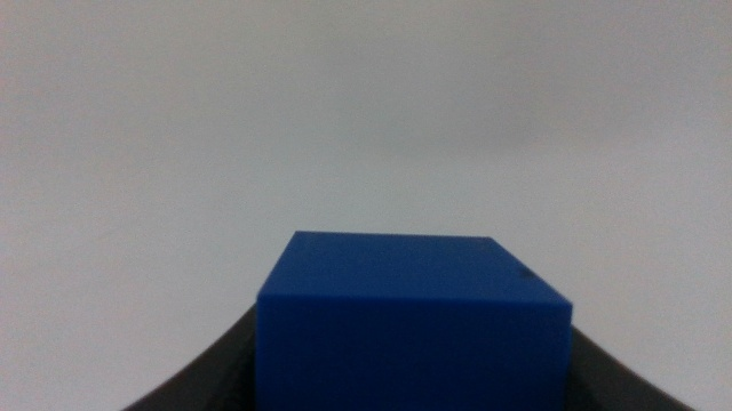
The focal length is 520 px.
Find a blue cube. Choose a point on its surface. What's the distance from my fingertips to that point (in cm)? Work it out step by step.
Where the fingertips would meet: at (390, 347), depth ≈ 11.9 cm
Blue cube: at (413, 323), depth ≈ 8.8 cm
Ahead = object depth − fingertip depth = 8.8 − 11.9 = -3.1 cm
Right of the fingertips ≈ 0.2 cm
Down from the fingertips ≈ -1.2 cm
Total distance = √(ahead² + right² + down²) = √((-3.1)² + 0.2² + (-1.2)²) = 3.3 cm
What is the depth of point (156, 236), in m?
0.211
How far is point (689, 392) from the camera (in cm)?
22.0
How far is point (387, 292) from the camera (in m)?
0.091
